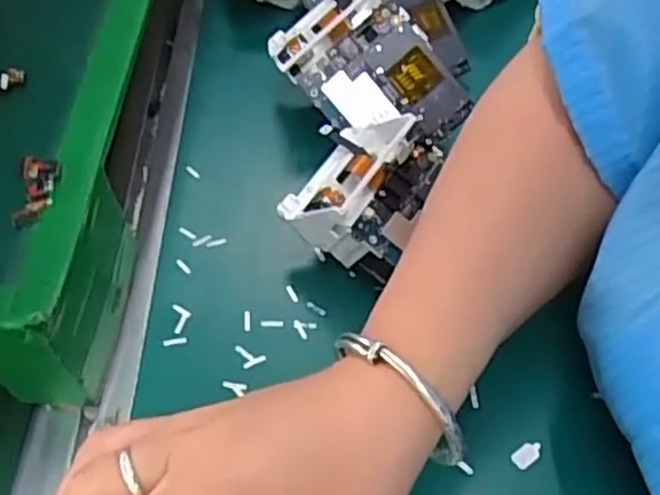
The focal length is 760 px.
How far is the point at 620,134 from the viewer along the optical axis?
0.940 feet

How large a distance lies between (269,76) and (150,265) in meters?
0.160

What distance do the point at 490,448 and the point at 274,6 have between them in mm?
335

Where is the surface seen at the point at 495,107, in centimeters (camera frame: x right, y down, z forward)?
(7.2, -6.1, 32.9)

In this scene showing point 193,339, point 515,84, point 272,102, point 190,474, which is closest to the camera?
point 190,474

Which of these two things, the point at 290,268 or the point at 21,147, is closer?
the point at 21,147

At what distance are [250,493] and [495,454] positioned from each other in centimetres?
14.9

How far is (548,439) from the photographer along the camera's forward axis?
348mm

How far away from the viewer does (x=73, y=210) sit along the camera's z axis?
1.084 ft

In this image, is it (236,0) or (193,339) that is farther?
(236,0)

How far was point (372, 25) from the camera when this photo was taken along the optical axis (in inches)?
16.80

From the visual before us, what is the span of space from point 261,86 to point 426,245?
238 millimetres

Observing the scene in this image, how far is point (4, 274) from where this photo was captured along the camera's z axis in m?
0.307

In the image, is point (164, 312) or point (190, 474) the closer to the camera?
point (190, 474)

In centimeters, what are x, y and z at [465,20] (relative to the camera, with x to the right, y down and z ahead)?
(9.1, -15.3, 50.7)

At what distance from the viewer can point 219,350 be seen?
0.380m

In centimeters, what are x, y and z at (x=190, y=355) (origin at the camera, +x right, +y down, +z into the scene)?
(-6.9, 5.4, 37.9)

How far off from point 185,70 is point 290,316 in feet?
0.676

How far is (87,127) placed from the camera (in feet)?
1.179

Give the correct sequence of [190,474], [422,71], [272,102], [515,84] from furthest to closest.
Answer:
[272,102] > [422,71] > [515,84] > [190,474]

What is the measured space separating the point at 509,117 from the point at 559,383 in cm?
12.9

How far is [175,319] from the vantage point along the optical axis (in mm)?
391

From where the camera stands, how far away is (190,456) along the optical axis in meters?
0.244
